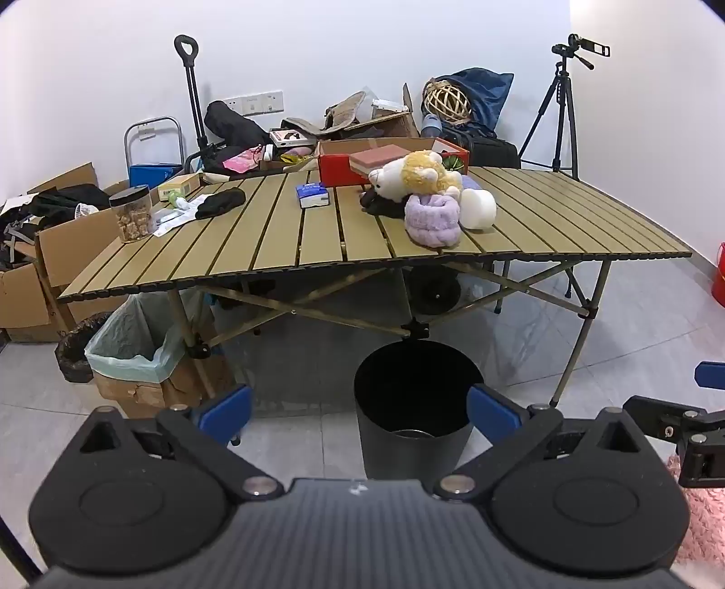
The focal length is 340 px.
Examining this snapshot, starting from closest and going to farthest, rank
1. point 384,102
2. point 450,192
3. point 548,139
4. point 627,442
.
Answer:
point 627,442, point 450,192, point 384,102, point 548,139

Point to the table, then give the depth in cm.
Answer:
(544, 213), 54.5 cm

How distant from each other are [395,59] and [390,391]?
1.274 metres

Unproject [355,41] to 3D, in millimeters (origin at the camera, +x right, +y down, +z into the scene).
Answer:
(-22, -1060, 1069)

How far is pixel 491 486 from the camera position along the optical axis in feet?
0.187

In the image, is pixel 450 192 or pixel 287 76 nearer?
pixel 450 192

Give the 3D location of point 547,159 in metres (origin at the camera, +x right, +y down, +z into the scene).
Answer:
(0.941, -0.725, 1.403)

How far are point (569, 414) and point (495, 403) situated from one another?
83.7cm

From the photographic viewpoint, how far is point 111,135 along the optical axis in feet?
3.588

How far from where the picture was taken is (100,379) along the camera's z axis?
0.501 meters

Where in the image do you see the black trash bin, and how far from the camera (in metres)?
[415,408], 0.667 metres

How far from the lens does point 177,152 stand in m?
1.199

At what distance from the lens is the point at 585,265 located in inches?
53.47

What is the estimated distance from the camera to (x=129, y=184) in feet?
3.846

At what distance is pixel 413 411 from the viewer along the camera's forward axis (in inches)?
26.45

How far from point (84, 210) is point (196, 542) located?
112.2 centimetres

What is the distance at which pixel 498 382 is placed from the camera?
2.792 ft

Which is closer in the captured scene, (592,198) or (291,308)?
(291,308)

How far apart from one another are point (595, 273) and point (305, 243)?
143.5 cm
